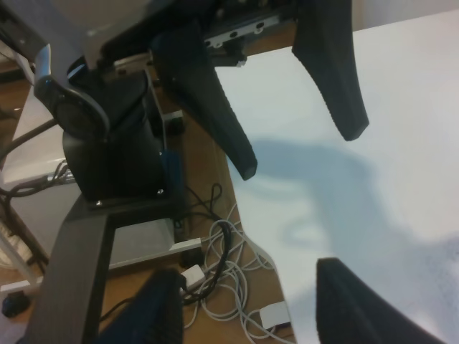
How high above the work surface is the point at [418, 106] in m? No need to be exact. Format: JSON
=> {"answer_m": 0.00}
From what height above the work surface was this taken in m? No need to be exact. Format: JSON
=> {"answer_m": 0.36}
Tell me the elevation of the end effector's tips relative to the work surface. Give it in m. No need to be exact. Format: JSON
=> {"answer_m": 0.26}
